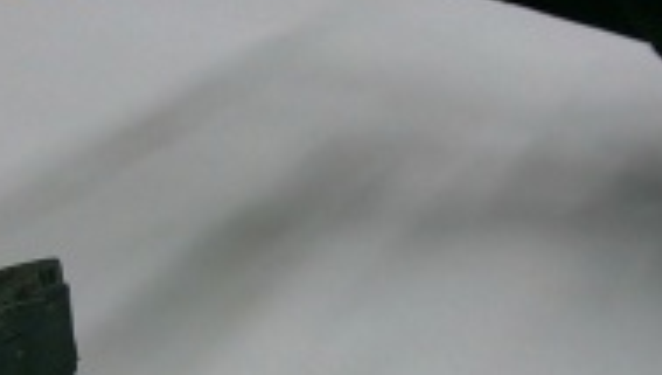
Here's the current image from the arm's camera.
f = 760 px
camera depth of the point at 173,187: 32.9 centimeters
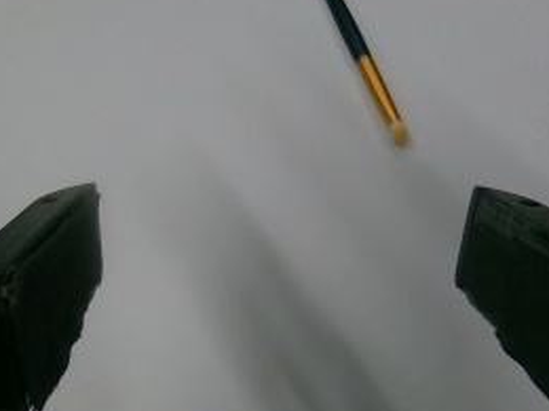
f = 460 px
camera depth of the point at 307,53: 21.1 centimeters
